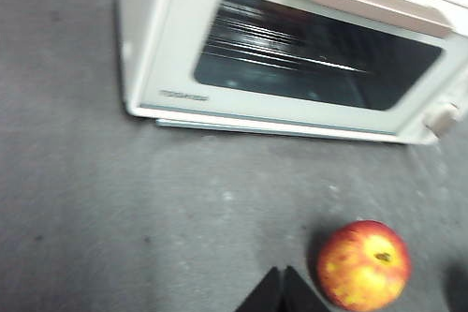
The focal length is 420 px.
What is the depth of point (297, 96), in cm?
40.1
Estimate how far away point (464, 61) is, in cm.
41.5
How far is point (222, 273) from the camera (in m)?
0.347
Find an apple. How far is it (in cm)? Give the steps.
Position in the image: (364, 263)
Opposite edges: (319, 280), (406, 251)
Size in the image = √((406 − 319)² + (280 − 251)²) = 92 px
Real size ≈ 7.8 cm
Depth = focal length × real size / size in the image = 420 × 7.8 / 92 = 35.6 cm
